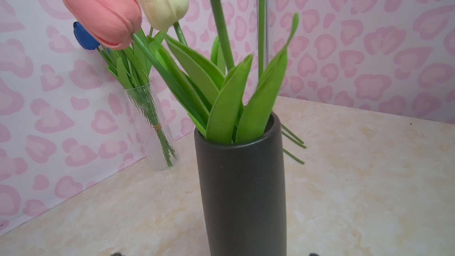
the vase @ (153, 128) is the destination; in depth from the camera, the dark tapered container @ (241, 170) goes farther
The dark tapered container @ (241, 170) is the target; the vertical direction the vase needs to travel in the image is down.
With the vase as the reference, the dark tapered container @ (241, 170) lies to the right in the picture.
